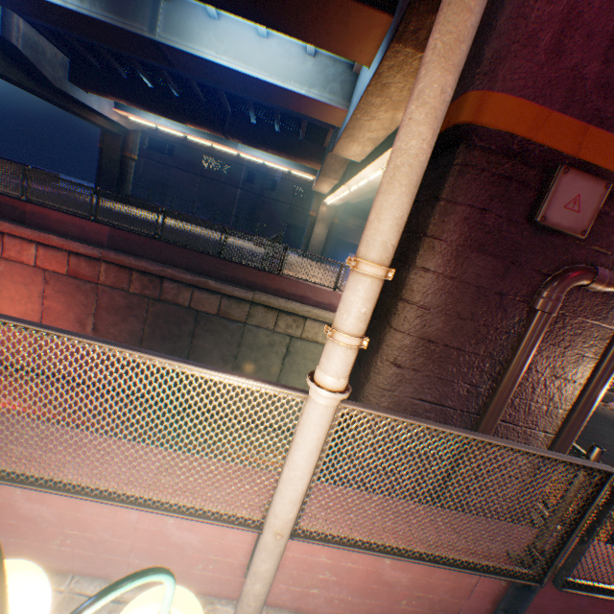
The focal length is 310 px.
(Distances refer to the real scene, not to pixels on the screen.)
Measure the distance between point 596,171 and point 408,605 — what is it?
4.77 metres

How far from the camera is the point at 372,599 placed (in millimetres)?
2775

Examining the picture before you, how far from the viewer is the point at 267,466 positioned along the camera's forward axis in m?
12.4

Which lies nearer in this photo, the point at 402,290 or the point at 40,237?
the point at 402,290

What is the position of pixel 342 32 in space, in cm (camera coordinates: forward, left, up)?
(727, -85, 651)

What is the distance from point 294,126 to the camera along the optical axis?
20656mm

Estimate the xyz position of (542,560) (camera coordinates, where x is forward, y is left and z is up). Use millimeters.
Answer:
(2494, -1913, -2062)

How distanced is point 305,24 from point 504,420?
9.37m

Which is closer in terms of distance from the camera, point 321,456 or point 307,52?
point 321,456

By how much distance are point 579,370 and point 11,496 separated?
6047 millimetres

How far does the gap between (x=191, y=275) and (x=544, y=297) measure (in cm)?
1149

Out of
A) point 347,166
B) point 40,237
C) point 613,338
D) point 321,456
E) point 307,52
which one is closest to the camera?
point 321,456

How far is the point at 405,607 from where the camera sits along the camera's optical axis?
9.27 feet

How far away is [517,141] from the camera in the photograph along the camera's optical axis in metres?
3.20

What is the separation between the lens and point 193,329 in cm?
1305

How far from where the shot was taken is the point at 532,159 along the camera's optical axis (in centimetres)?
328

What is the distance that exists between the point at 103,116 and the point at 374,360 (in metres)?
32.3

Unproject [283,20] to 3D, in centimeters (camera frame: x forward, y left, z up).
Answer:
(753, 58, 702)

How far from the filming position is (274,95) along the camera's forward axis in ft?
40.2

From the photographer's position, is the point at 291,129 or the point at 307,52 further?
the point at 291,129

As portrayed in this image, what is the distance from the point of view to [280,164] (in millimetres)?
27219

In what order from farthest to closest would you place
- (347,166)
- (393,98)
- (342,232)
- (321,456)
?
1. (342,232)
2. (347,166)
3. (393,98)
4. (321,456)

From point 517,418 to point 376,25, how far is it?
8192mm
